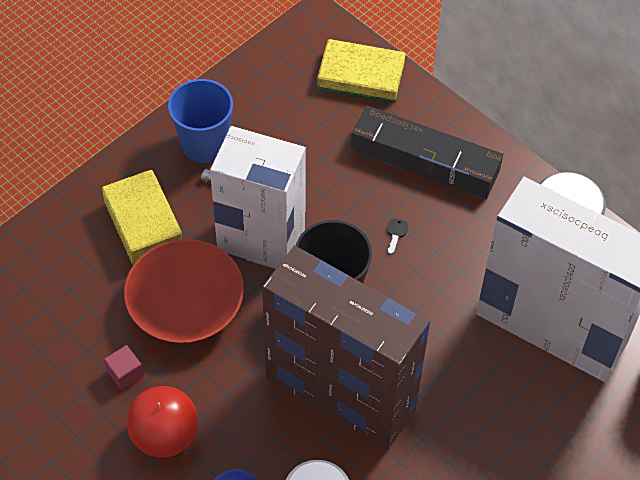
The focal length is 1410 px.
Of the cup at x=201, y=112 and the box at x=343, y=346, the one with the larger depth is the cup.
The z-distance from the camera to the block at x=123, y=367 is 5 ft.
